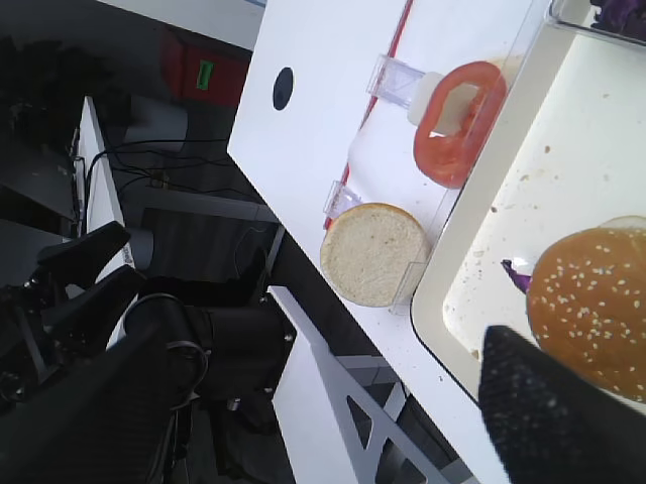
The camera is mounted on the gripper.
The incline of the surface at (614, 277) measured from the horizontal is 14°.
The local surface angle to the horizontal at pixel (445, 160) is 63°.
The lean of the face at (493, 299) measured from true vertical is 90°.
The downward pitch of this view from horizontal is 32°.
